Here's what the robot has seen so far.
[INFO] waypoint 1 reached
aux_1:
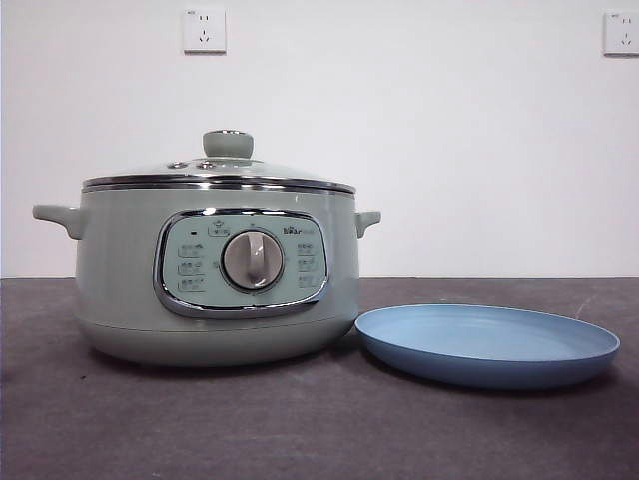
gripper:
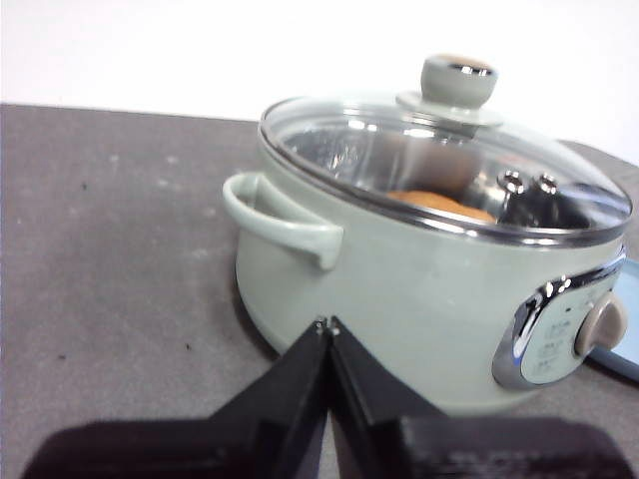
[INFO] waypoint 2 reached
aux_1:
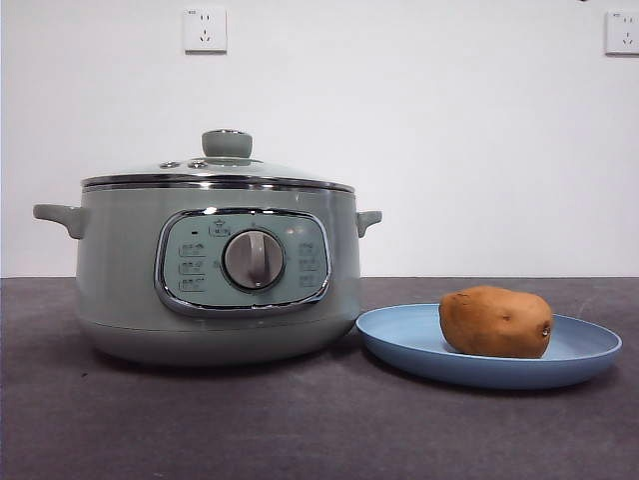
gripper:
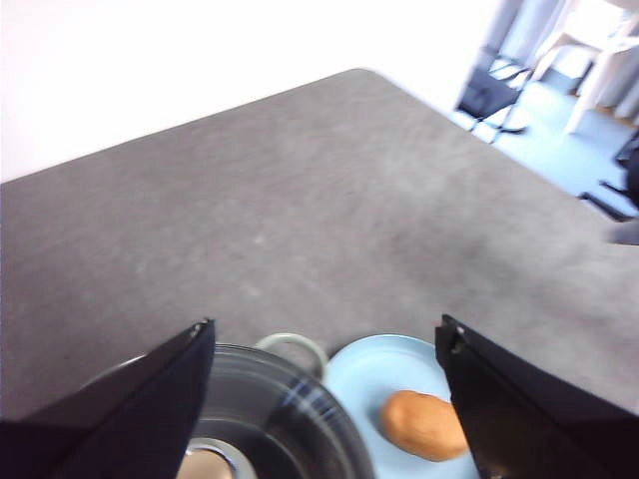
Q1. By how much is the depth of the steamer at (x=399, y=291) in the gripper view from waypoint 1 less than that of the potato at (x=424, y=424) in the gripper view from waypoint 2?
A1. 8.7 inches.

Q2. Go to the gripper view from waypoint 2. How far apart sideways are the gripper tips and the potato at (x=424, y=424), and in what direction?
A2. Right: 3.8 inches.

